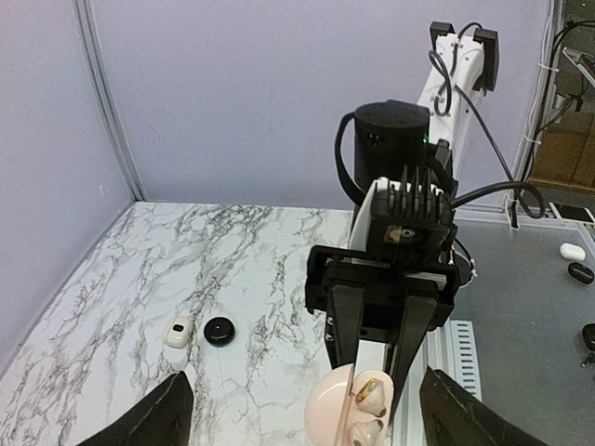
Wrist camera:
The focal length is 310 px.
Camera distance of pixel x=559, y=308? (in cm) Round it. ~43 cm
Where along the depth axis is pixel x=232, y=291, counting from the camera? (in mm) ~543 mm
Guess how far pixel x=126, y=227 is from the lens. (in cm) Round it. ~72 cm
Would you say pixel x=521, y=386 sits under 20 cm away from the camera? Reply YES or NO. NO
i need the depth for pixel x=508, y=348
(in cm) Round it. ~40 cm
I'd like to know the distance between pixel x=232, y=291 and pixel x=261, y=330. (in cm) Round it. ~10 cm
